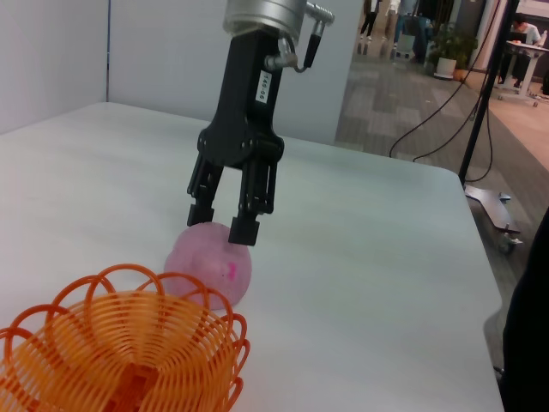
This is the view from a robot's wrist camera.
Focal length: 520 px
Question: Find the real distance, not the image one, between the spot at (76,384) and the spot at (305,366).
(A) 22 cm
(B) 34 cm
(C) 14 cm
Answer: (C) 14 cm

Question: depth of the spot at (129,224)
(A) 26 cm
(B) 48 cm
Answer: (B) 48 cm

Question: In this picture, how far from the camera is the spot at (39,198)?
(A) 25 cm
(B) 51 cm
Answer: (B) 51 cm

Question: Straight-line distance, the spot at (334,305) to the spot at (197,69)?
(A) 55 cm
(B) 106 cm
Answer: (A) 55 cm

Question: Check: the spot at (334,305) nearer than 76 cm to camera?
(A) Yes
(B) No
Answer: (A) Yes

Question: the depth at the spot at (197,69)?
(A) 56 cm
(B) 84 cm
Answer: (B) 84 cm

